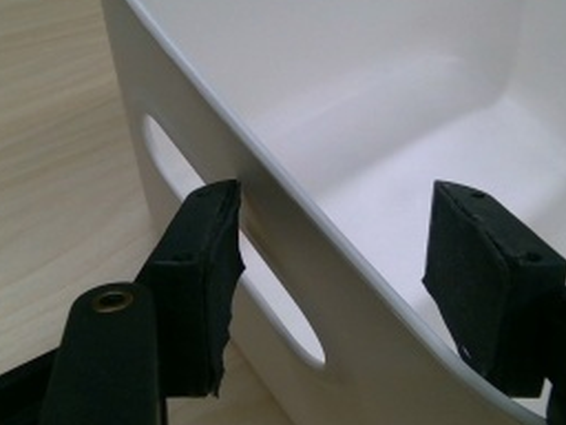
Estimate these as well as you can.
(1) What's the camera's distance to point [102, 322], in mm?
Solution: 65 millimetres.
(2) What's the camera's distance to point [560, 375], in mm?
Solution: 73 millimetres.
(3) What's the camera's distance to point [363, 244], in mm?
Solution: 248 millimetres.
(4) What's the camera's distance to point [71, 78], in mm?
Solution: 279 millimetres.
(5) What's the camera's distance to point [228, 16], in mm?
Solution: 227 millimetres.
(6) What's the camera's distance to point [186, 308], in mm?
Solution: 74 millimetres.
